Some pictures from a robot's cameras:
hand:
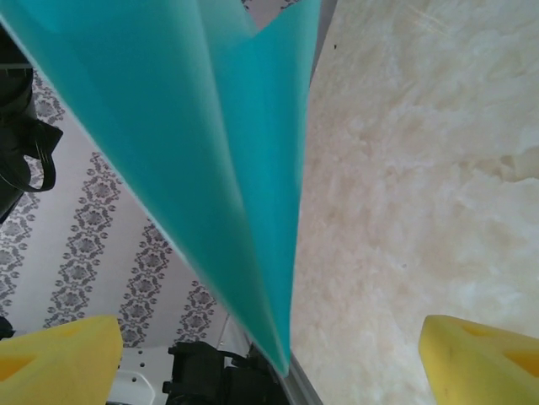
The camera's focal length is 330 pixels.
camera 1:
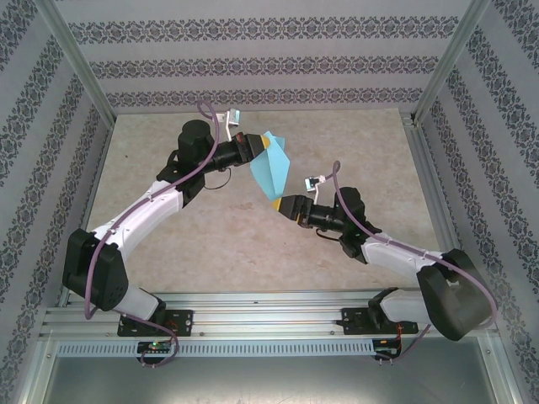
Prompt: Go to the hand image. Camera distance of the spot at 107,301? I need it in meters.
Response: That's 0.695 m.

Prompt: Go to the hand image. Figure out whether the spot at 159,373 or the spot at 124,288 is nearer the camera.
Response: Should be the spot at 159,373.

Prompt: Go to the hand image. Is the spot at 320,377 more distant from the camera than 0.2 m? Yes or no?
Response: yes

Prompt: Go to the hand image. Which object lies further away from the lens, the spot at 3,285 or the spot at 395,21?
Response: The spot at 3,285 is the more distant one.

